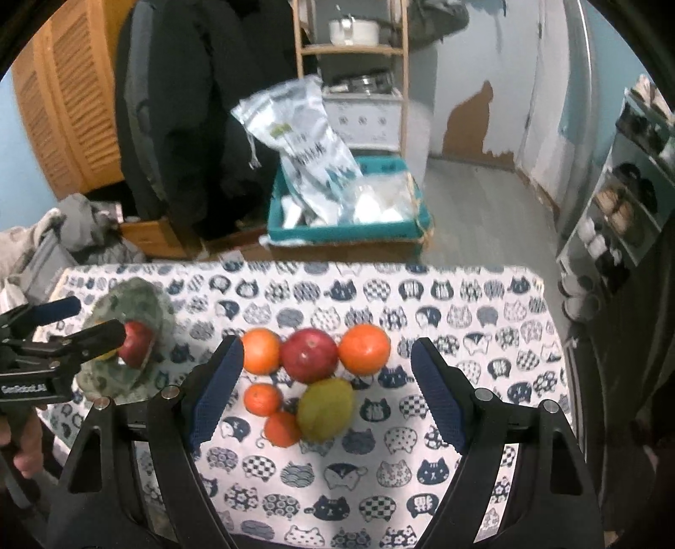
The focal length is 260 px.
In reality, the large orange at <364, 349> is 6.5 cm wide.
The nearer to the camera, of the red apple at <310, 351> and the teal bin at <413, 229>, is the red apple.
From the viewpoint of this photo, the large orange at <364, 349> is 29.5 cm away.
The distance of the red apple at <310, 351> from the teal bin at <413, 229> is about 36.3 cm.
